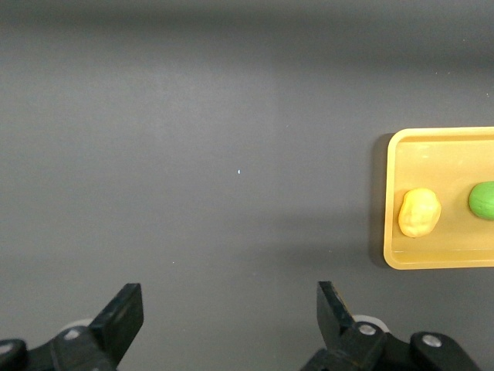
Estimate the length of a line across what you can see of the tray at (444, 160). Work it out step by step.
True span: about 26.2 cm
Opposite edges: (438, 128), (438, 267)
Apparent span = 267 - 128 = 139 px
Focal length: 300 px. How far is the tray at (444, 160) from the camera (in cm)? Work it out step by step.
Depth = focal length * true span / apparent span = 300 * 26.2 / 139 = 56.5 cm
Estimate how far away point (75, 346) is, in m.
0.097
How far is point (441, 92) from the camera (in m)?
0.544
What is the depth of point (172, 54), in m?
0.528
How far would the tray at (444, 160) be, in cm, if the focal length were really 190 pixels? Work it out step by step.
Depth = focal length * true span / apparent span = 190 * 26.2 / 139 = 35.8 cm
